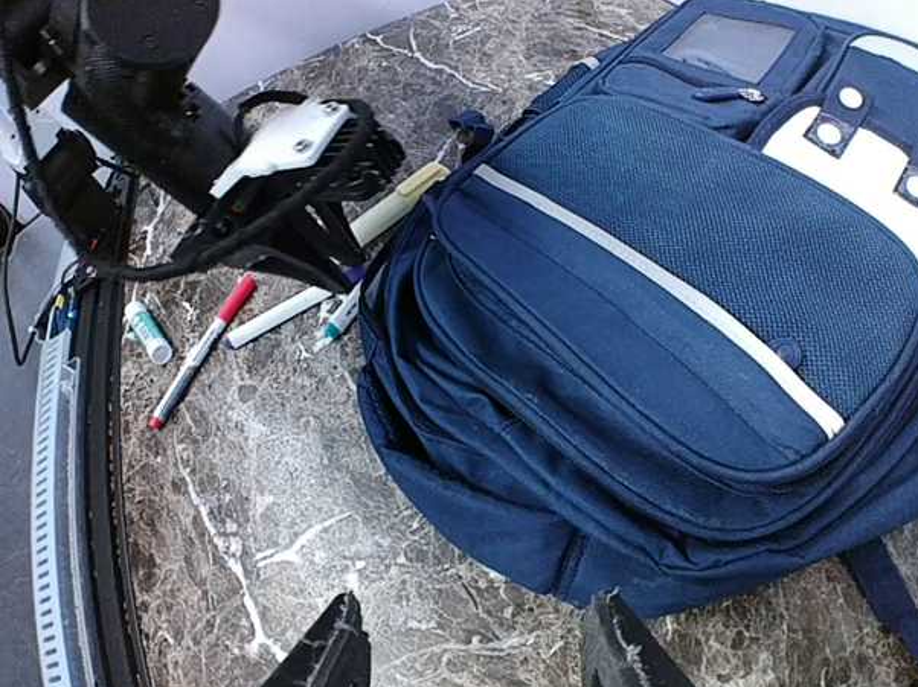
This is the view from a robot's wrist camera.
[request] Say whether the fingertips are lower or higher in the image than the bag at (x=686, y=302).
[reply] The fingertips are lower in the image.
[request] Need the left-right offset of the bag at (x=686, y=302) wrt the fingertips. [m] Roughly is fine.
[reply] 0.09 m to the right, approximately.
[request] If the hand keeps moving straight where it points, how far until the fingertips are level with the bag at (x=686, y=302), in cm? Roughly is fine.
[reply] Around 14 cm forward.
